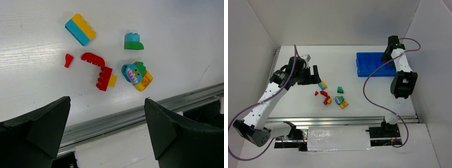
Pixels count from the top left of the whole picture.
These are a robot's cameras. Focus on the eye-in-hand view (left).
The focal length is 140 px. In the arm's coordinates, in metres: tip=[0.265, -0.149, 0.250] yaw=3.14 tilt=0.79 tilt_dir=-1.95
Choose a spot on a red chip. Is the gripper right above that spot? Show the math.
Red chip: at (68, 60)
Where the gripper would land: (79, 77)
Error right in the picture ≈ -0.026 m
Error up in the picture ≈ 0.046 m
Picture right, in the arm's axes = (cos(yaw), sin(yaw)) = (cos(3.14), sin(3.14)) = (-1.000, 0.002)
Picture up, in the arm's axes = (-sin(yaw), cos(yaw)) = (-0.002, -1.000)
Move = error right × picture right + error up × picture up = -0.026 × (-1.000, 0.002) + 0.046 × (-0.002, -1.000) = (0.026, -0.046) m
Target = tip + move = (0.265, -0.149) + (0.026, -0.046) = (0.291, -0.195) m
Distance to move = √(0.026² + (-0.046)²) = 0.053 m
Lined up (within 0.02 m)? 0.053 ≥ 0.02, so no
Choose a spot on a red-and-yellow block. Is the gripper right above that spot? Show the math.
Red-and-yellow block: at (105, 77)
Where the gripper would land: (79, 77)
Error right in the picture ≈ 0.064 m
Error up in the picture ≈ 0.000 m
Picture right, in the arm's axes = (cos(yaw), sin(yaw)) = (cos(3.14), sin(3.14)) = (-1.000, 0.002)
Picture up, in the arm's axes = (-sin(yaw), cos(yaw)) = (-0.002, -1.000)
Move = error right × picture right + error up × picture up = 0.064 × (-1.000, 0.002) + 0.000 × (-0.002, -1.000) = (-0.064, 0.000) m
Target = tip + move = (0.265, -0.149) + (-0.064, 0.000) = (0.201, -0.149) m
Distance to move = √((-0.064)² + 0.000²) = 0.064 m
Lined up (within 0.02 m)? 0.064 ≥ 0.02, so no
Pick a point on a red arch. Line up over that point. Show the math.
Red arch: at (92, 59)
Where the gripper would land: (79, 77)
Error right in the picture ≈ 0.032 m
Error up in the picture ≈ 0.049 m
Picture right, in the arm's axes = (cos(yaw), sin(yaw)) = (cos(3.14), sin(3.14)) = (-1.000, 0.002)
Picture up, in the arm's axes = (-sin(yaw), cos(yaw)) = (-0.002, -1.000)
Move = error right × picture right + error up × picture up = 0.032 × (-1.000, 0.002) + 0.049 × (-0.002, -1.000) = (-0.032, -0.049) m
Target = tip + move = (0.265, -0.149) + (-0.032, -0.049) = (0.233, -0.198) m
Distance to move = √((-0.032)² + (-0.049)²) = 0.059 m
Lined up to begin with (within 0.02 m)? 0.059 ≥ 0.02, so no
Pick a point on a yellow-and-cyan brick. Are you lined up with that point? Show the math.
Yellow-and-cyan brick: at (80, 29)
Where the gripper would land: (79, 77)
Error right in the picture ≈ 0.002 m
Error up in the picture ≈ 0.117 m
Picture right, in the arm's axes = (cos(yaw), sin(yaw)) = (cos(3.14), sin(3.14)) = (-1.000, 0.002)
Picture up, in the arm's axes = (-sin(yaw), cos(yaw)) = (-0.002, -1.000)
Move = error right × picture right + error up × picture up = 0.002 × (-1.000, 0.002) + 0.117 × (-0.002, -1.000) = (-0.002, -0.117) m
Target = tip + move = (0.265, -0.149) + (-0.002, -0.117) = (0.263, -0.266) m
Distance to move = √((-0.002)² + (-0.117)²) = 0.117 m
Lined up (within 0.02 m)? 0.117 ≥ 0.02, so no
